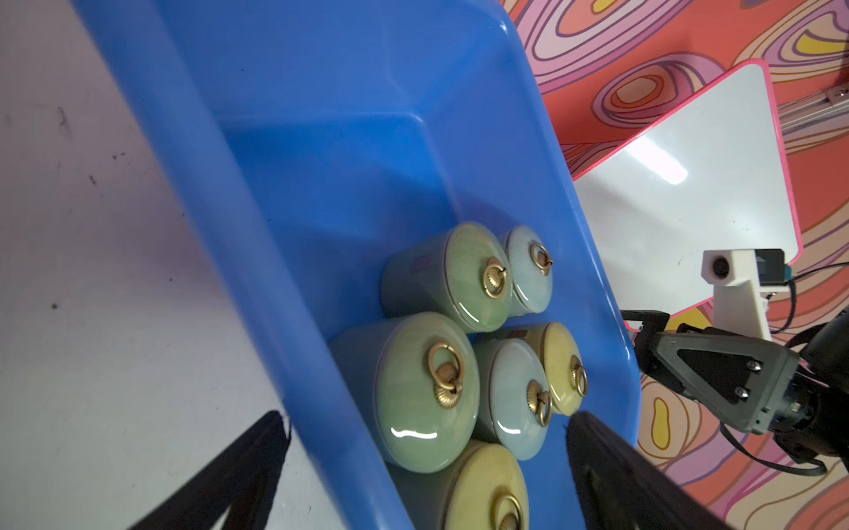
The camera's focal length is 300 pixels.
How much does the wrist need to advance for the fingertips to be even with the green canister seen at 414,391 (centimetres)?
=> Close to 4.0 cm.
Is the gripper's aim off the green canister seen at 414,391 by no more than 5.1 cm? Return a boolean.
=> True
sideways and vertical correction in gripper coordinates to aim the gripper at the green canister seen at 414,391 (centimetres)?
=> It's 0.6 cm left and 3.1 cm down in the gripper's frame.
